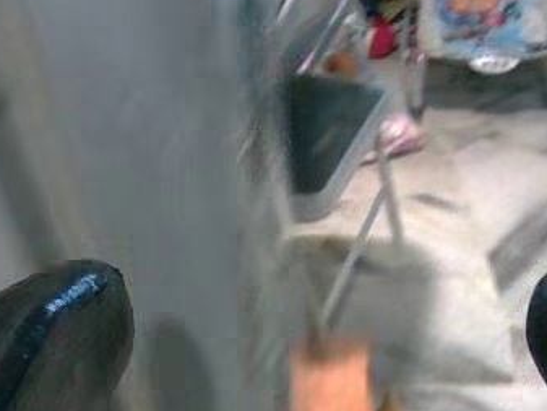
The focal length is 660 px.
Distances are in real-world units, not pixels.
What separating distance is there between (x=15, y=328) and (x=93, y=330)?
0.050 ft

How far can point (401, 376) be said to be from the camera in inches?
40.94

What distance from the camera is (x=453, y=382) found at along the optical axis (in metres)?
1.02

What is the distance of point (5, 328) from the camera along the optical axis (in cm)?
7.1

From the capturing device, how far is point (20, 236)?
11.4 centimetres

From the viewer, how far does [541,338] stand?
0.325 ft

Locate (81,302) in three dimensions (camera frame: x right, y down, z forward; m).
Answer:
(-0.024, 0.012, 0.083)

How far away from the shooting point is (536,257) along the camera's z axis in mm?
1263

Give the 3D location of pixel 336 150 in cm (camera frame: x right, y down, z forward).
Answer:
(8.8, -7.5, 91.6)

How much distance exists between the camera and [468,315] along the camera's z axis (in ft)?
3.74

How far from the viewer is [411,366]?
1.05 m

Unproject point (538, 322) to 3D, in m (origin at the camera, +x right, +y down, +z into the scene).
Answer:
(0.041, 0.018, 0.101)

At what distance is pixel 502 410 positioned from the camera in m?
0.98
